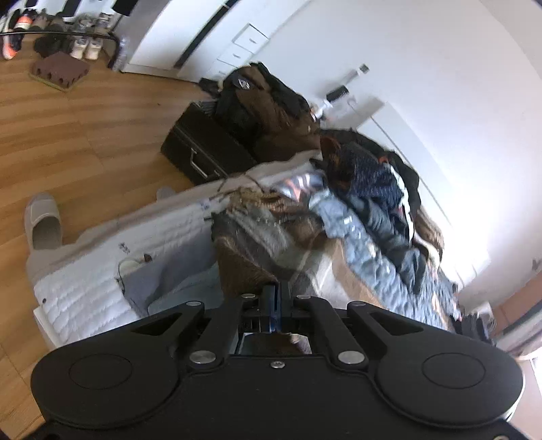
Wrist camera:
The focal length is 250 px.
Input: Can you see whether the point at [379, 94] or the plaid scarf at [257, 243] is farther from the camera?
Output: The more distant is the point at [379, 94].
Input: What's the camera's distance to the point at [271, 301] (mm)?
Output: Its depth is about 112 mm.
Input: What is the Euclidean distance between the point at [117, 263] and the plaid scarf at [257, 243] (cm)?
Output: Around 15.9 cm, point to point.
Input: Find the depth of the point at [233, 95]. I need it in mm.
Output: The camera is 876 mm from the point at [233, 95].
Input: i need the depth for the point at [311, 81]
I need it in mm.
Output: Depth: 1849 mm.
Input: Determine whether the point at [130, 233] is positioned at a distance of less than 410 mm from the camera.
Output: yes
